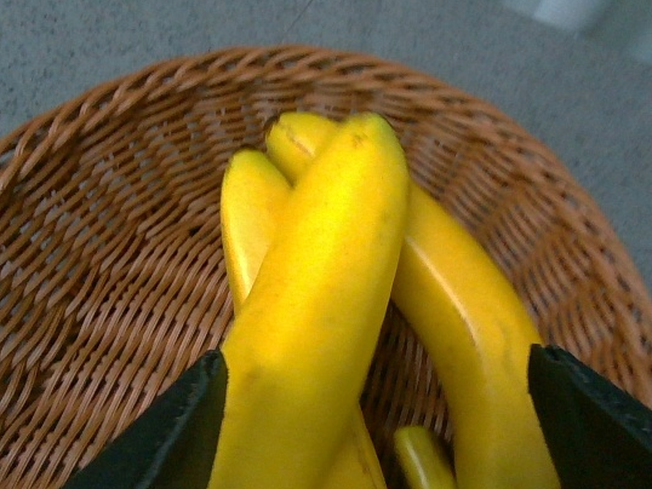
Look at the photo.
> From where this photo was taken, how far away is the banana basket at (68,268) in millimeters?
190
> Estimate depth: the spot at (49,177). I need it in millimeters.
178
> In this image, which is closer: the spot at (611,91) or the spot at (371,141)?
spot at (371,141)
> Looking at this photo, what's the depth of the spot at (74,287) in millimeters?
195
